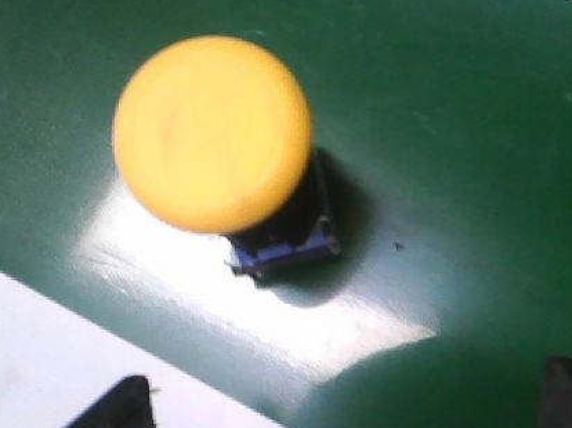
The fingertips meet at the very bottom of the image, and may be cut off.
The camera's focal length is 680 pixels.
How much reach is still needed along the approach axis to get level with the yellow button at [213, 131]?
3.0 centimeters

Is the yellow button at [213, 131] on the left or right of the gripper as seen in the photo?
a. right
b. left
b

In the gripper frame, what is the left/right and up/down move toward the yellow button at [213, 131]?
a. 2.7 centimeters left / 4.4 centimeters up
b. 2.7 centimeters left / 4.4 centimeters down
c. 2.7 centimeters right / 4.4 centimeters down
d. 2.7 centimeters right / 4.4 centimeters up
a

